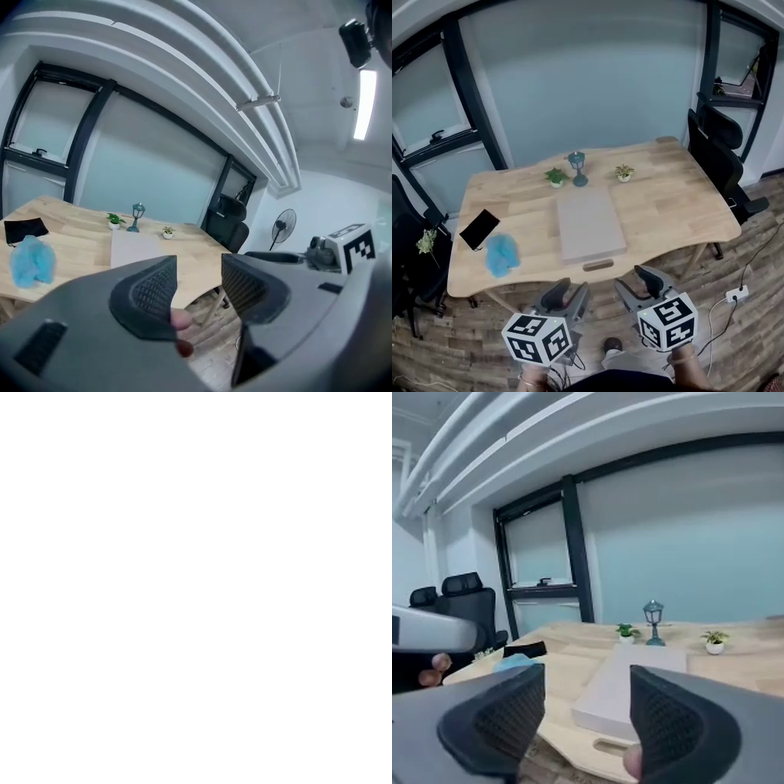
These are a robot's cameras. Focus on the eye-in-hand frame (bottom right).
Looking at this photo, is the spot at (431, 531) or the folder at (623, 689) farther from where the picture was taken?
The spot at (431, 531).
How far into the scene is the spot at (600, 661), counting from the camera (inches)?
Depth: 25.5 inches.
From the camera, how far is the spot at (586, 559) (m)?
The camera is 1.372 meters from the spot at (586, 559).
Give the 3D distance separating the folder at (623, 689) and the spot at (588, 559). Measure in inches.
Around 43.2 inches, point to point.
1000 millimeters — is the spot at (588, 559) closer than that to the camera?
No
